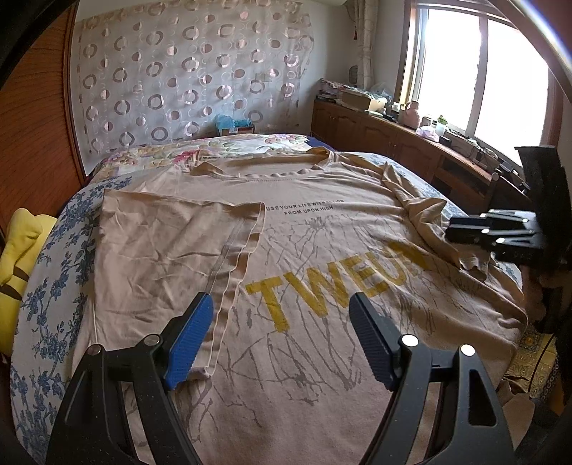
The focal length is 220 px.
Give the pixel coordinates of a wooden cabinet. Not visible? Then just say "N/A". [393, 132]
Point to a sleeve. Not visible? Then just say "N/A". [161, 250]
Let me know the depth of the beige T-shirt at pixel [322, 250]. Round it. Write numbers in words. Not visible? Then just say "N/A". twenty centimetres
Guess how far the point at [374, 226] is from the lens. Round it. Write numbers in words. twenty-four centimetres
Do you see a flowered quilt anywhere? yes
